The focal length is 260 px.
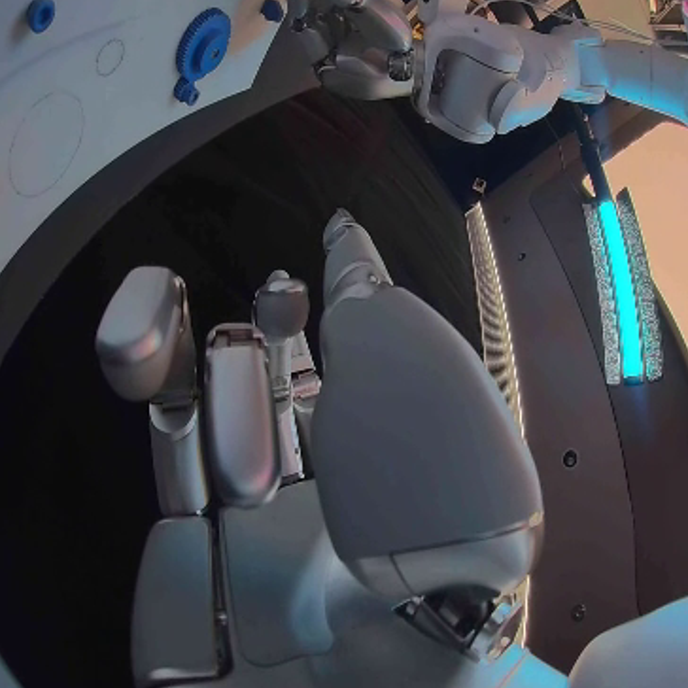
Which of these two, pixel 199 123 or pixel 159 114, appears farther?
pixel 199 123

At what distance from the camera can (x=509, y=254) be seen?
166.5cm

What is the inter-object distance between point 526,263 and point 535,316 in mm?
391

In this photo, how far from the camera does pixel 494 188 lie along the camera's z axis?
2.07m

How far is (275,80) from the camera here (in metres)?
0.38

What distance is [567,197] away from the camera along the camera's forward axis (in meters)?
1.37

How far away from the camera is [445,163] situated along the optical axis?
2.07 metres

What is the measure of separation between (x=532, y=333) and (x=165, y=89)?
175.7 cm

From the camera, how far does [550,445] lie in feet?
3.25

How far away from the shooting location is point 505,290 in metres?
1.59

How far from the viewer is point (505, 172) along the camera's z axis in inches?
77.28

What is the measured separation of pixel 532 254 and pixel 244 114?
191.9cm

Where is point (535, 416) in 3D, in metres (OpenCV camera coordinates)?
(1.015, 0.323, 1.110)

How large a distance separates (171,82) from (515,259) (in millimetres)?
2068

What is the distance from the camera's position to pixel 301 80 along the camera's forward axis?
0.48 metres

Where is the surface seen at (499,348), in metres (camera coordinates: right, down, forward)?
(0.983, 0.033, 1.432)

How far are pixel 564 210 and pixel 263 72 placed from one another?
6.927 ft

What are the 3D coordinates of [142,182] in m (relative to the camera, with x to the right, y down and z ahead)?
(-0.252, -0.157, 0.232)

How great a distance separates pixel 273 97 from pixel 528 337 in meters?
1.60
